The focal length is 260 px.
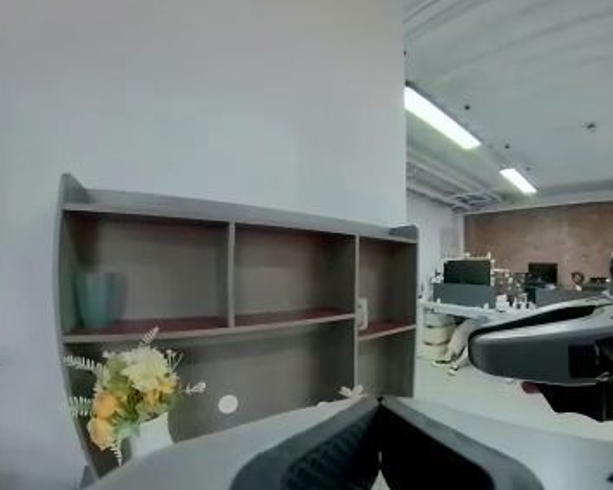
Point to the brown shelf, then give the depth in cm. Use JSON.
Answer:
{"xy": [239, 299], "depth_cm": 63.2}

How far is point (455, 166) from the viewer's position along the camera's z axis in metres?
3.442

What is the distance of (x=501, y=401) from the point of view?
1527 millimetres

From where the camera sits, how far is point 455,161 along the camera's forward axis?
329.8 centimetres

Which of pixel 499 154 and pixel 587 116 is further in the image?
pixel 499 154

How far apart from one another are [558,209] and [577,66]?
10.656ft

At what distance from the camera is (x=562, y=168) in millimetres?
2641

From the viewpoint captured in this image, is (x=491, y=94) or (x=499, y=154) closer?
(x=491, y=94)

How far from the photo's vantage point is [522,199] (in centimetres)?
375.4

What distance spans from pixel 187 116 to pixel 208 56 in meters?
0.184

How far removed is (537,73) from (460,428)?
2.690 meters

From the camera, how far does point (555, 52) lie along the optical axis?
1154 millimetres

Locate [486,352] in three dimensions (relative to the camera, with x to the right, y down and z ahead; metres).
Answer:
(0.108, 0.067, 0.126)

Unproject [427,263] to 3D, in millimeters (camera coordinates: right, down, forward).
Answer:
(2119, 303, 4264)

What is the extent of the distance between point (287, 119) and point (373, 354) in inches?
30.34

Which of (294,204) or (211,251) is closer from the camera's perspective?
(211,251)

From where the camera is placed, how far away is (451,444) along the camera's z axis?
0.178ft

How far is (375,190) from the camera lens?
0.865 m
